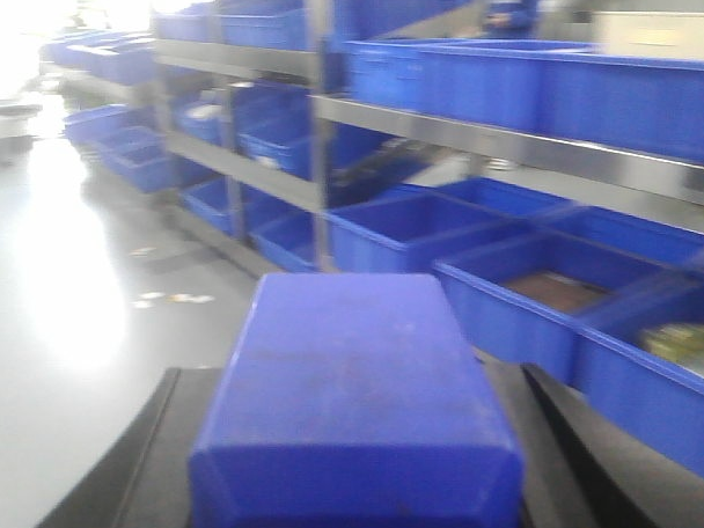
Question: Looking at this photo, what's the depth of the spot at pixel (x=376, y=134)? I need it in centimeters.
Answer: 190.8 centimeters.

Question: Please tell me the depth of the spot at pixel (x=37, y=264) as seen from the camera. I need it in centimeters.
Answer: 260.2 centimeters.

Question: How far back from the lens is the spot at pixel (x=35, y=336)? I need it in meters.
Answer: 2.095 meters.

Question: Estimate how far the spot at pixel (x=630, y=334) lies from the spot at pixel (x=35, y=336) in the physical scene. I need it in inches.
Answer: 76.6 inches.

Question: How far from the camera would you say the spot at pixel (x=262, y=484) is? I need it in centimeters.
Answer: 7.0 centimeters.

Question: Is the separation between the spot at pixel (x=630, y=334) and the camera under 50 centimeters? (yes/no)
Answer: No.

